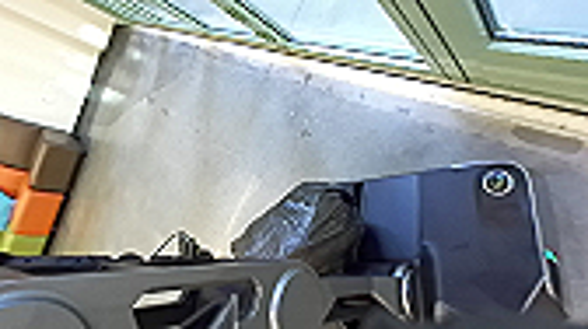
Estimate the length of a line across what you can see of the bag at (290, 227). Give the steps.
Physical span: about 26.9 cm
Edges: (250, 227), (362, 227)
Span in the image = 362 - 250 = 112 px
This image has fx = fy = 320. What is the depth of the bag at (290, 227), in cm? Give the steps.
Distance = focal length * physical span / span in the image = 320 * 26.9 / 112 = 76.9 cm
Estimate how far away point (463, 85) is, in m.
1.02
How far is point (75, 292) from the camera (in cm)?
23.6
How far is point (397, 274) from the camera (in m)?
0.71
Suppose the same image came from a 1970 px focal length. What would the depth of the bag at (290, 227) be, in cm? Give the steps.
Distance = focal length * physical span / span in the image = 1970 * 26.9 / 112 = 473.2 cm
